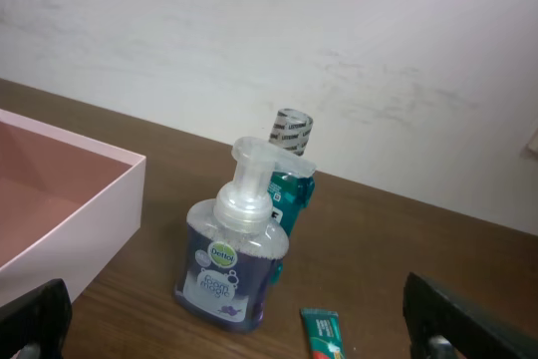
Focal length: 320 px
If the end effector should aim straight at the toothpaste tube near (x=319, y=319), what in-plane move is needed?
right by 8.7cm; down by 17.2cm
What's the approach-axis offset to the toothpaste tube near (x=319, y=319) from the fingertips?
14.6cm
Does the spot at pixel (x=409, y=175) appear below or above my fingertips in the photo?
above
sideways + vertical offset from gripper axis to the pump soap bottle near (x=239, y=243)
right by 1.0cm; down by 7.1cm
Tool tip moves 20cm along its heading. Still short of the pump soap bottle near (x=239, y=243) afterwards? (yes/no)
no
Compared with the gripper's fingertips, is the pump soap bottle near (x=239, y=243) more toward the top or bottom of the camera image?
top
